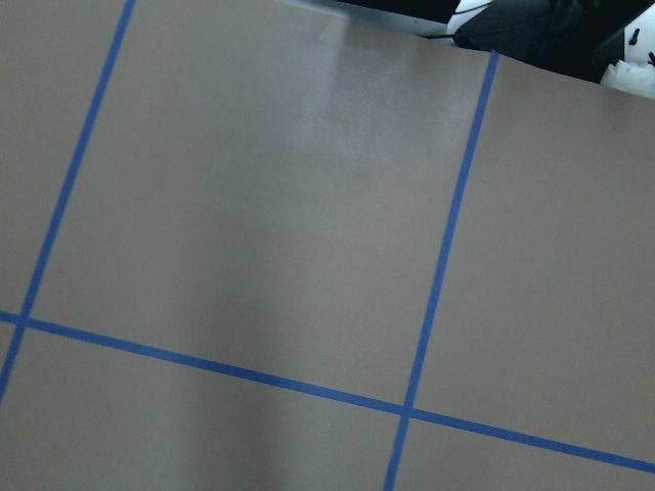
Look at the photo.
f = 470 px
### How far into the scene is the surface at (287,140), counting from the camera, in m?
About 0.50 m from the camera.

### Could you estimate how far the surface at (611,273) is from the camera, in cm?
It's roughly 51 cm from the lens.

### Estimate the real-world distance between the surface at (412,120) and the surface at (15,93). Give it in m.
I'd say 0.42 m.

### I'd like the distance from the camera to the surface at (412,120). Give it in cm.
It's roughly 51 cm from the lens.

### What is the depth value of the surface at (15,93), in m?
0.49 m from the camera.

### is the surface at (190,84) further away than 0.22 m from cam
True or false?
true

